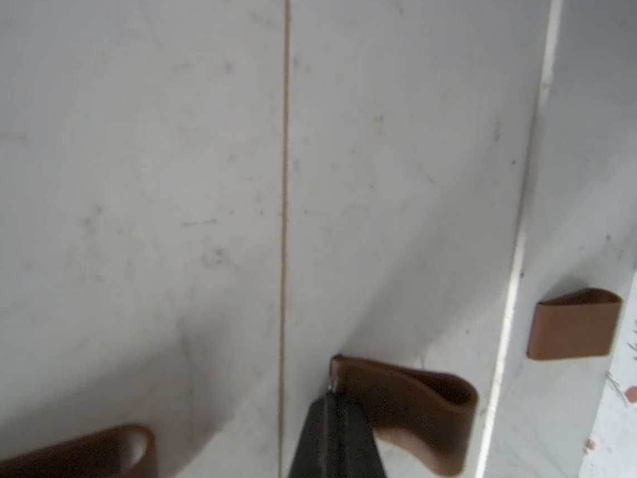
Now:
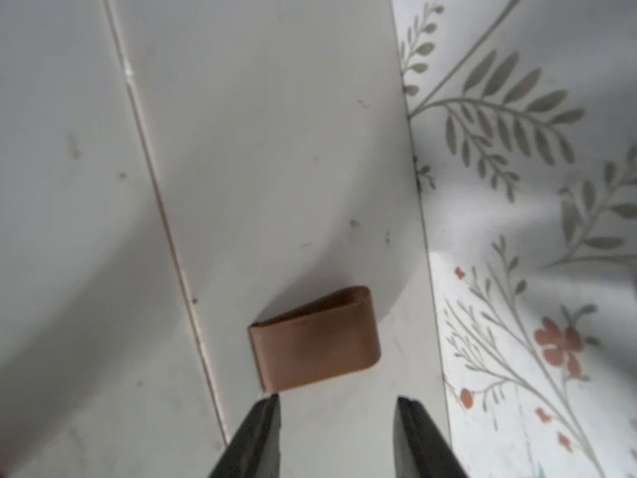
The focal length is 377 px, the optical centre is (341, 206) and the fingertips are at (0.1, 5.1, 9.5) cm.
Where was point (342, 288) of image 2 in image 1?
[587, 287]
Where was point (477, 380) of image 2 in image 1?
out of view
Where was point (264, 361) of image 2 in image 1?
[536, 333]
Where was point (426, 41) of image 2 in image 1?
out of view
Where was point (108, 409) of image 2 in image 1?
[445, 348]
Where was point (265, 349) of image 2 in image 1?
[541, 324]
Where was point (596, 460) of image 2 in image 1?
out of view
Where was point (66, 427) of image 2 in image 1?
[420, 355]
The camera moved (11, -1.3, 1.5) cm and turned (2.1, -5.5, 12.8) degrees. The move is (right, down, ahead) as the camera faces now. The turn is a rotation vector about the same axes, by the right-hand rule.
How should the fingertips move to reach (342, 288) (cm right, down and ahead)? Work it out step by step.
In image 1: (587, 287)
Lens distortion: small
Without the rotation = (587, 287) rotated by (-2.1, 5.5, -12.8) degrees = (659, 242)
Parallax in x = 659 - 342 = 317 px
Pixels from centre = 659 - 341 = 318 px
Depth = (focal length * move right - pixels from centre * move ahead) / parallax = (377 * 11 - 318 * 1.5) / 317 = (4147 - 477) / 317 = 3670 / 317 = 11.6 cm
Right of the camera = (x - centre x) * depth / focal length = (342 - 341) * 11.6 / 377 = 0.0 cm
Down from the camera = (y - centre y) * depth / focal length = (288 - 206) * 11.6 / 377 = 2.5 cm
Offset = (right, down, depth) - fingertips = (0.0, 2.5, 11.6) - (0.1, 5.1, 9.5) = (-0.1, -2.6, 2.1) cm
If I closed now, would that point be between the fingertips? no
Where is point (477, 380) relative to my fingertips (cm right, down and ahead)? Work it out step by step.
In image 1: out of view, so can't triangulate
Depth ≈ 12.1 cm
Right of the camera ≈ 4.4 cm
Down from the camera ≈ 5.2 cm
Offset = (right, down, depth) - fingertips = (4.4, 5.2, 12.1) - (0.1, 5.1, 9.5) = (4.3, 0.1, 2.6) cm
If I closed now, would that point be between the fingertips? no
